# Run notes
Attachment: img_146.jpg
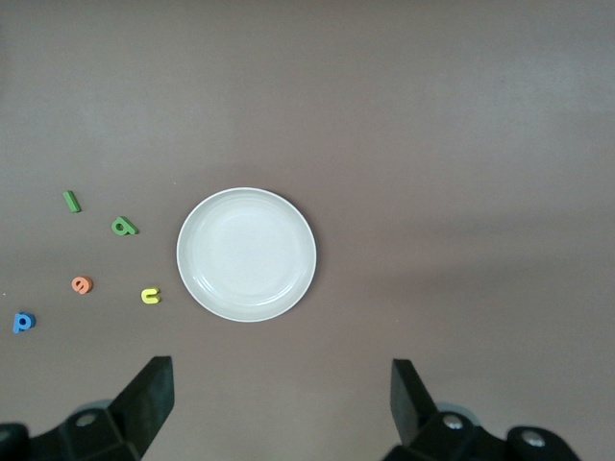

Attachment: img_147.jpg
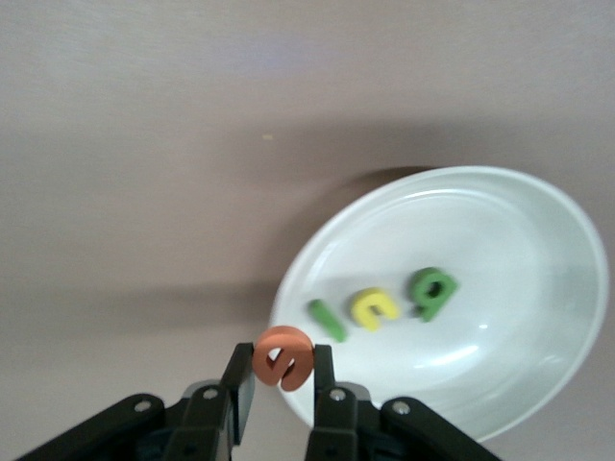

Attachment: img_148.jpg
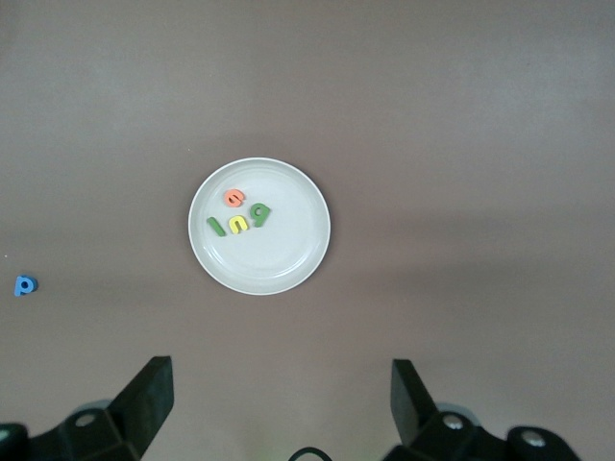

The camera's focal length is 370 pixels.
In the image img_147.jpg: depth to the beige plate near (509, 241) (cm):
22
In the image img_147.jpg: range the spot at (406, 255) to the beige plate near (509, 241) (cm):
6
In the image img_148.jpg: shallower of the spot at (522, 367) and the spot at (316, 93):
spot at (316, 93)
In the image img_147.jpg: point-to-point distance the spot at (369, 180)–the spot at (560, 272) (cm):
13
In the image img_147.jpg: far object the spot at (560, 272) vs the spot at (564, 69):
spot at (560, 272)
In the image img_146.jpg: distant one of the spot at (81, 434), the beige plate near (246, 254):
beige plate near (246, 254)
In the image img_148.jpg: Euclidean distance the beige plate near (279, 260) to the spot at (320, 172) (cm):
14
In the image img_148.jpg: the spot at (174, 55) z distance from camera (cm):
49
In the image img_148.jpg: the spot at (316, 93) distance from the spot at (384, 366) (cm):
43
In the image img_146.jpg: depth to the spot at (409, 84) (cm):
51
